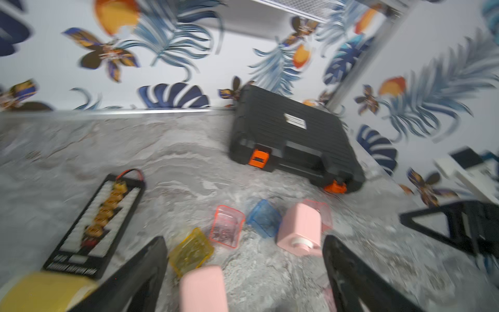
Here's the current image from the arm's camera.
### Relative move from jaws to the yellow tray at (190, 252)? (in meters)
0.095 metres to the left; 0.195 metres down; 0.128 metres forward.

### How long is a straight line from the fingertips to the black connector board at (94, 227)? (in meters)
Roughly 0.292 metres.

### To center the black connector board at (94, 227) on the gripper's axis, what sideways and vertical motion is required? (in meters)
0.230 metres to the left; 0.132 metres down.

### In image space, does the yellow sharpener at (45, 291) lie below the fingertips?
Yes.

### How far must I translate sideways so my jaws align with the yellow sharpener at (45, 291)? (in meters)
0.195 metres to the left.

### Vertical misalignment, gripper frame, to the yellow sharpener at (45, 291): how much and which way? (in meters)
0.106 metres down.

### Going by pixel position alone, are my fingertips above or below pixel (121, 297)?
Above.

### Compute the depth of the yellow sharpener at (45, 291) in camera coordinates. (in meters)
Roughly 0.170 metres.

